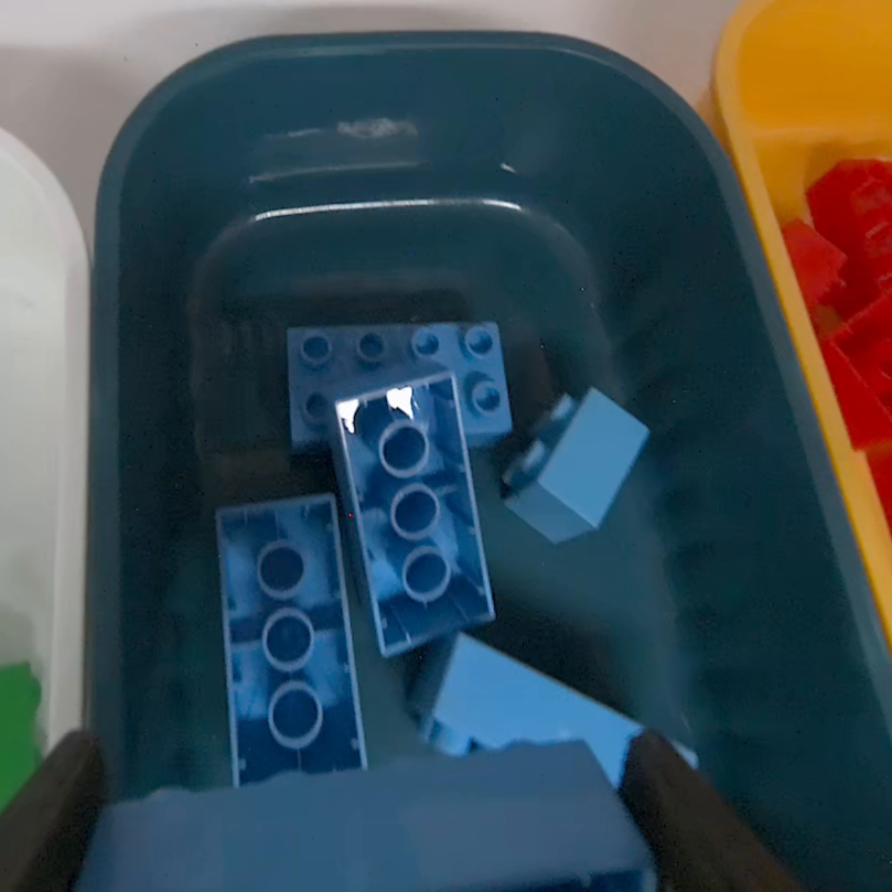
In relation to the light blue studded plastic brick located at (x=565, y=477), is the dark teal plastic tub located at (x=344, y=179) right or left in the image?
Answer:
left
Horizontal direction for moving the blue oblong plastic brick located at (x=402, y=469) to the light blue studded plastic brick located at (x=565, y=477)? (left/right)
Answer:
right
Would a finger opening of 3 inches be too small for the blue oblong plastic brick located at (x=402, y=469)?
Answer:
no
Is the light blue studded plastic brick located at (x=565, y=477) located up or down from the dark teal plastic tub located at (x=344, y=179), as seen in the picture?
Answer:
down
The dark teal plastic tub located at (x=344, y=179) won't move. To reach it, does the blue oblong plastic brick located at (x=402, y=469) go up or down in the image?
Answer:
up
